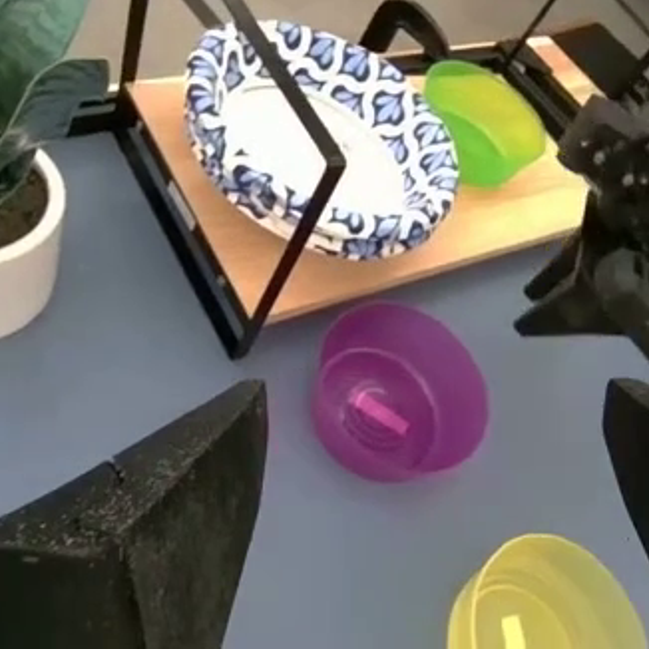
Q: Which side edge, right or left, could the yellow bowl seen at <544, 600> reach only after the longer sideways trip?
Options: right | left
A: left
Q: Which way should the green bowl seen at <490, 120> slide to get closer to the centre of the photo, right or left?
Options: right | left
A: left
